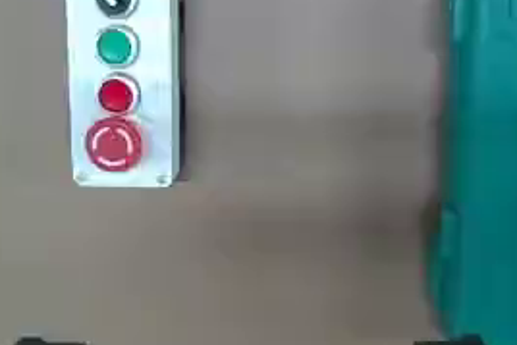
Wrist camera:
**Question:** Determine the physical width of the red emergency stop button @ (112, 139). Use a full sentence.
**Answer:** In reality, the red emergency stop button @ (112, 139) is 36 millimeters wide.

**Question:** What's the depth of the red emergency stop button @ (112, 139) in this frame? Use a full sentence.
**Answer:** From where the picture was taken, the red emergency stop button @ (112, 139) is about 508 millimeters away.

